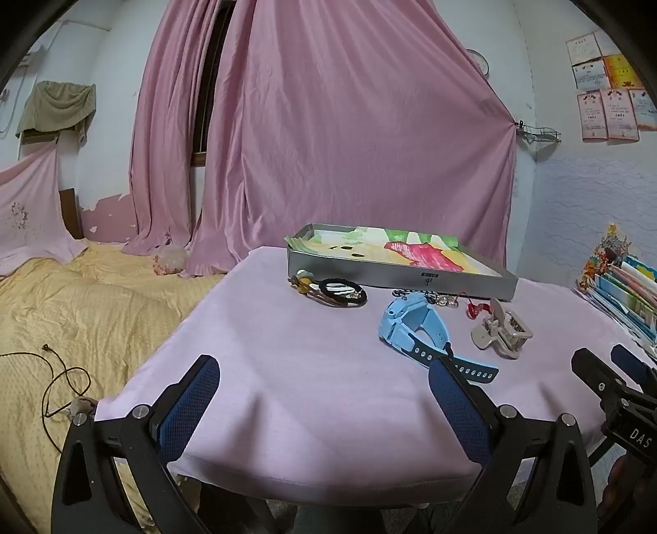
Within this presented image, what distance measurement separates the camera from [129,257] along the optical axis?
1209 mm

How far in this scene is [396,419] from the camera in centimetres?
13.9

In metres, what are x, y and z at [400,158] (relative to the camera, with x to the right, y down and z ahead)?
(0.347, -0.592, 1.024)

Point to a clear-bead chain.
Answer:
(427, 297)

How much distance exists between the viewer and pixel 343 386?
165mm

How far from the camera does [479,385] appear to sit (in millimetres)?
166

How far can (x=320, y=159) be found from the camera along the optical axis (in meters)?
1.02

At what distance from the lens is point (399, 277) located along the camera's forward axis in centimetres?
30.8

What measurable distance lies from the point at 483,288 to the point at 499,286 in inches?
1.11

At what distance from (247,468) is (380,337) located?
0.16 m

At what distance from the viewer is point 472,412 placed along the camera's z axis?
0.07 m

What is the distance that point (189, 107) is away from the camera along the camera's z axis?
982 mm

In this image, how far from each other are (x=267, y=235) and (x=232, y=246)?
148 millimetres

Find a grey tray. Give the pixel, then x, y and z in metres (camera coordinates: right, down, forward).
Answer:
[411, 279], at (0.109, -0.008, 0.309)

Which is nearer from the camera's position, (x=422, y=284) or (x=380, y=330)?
(x=380, y=330)

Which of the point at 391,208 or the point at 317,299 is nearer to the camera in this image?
the point at 317,299

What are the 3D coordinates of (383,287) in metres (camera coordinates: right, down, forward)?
(0.076, 0.002, 0.323)

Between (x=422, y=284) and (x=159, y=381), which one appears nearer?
(x=159, y=381)

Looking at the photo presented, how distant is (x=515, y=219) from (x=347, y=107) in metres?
1.12
